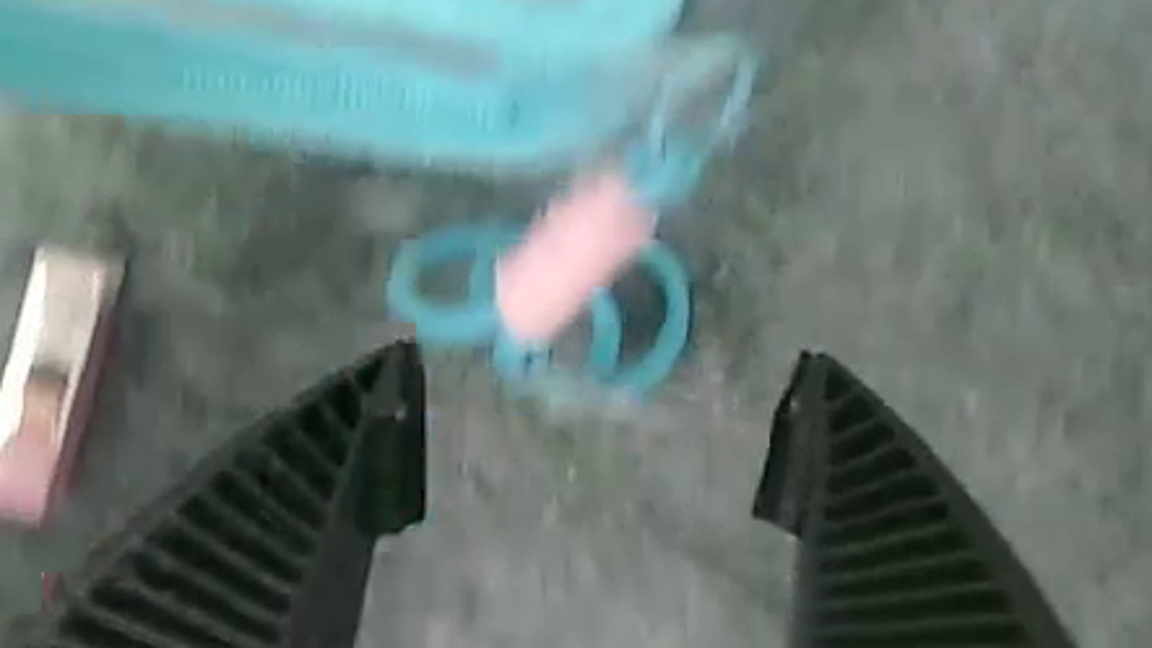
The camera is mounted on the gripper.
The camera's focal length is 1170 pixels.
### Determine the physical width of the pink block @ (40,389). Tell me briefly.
Maybe 1.8 centimetres.

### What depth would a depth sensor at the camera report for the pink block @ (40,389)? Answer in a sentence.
The camera is 25.0 centimetres from the pink block @ (40,389).

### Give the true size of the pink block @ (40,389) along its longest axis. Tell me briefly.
Somewhere around 6.0 centimetres.

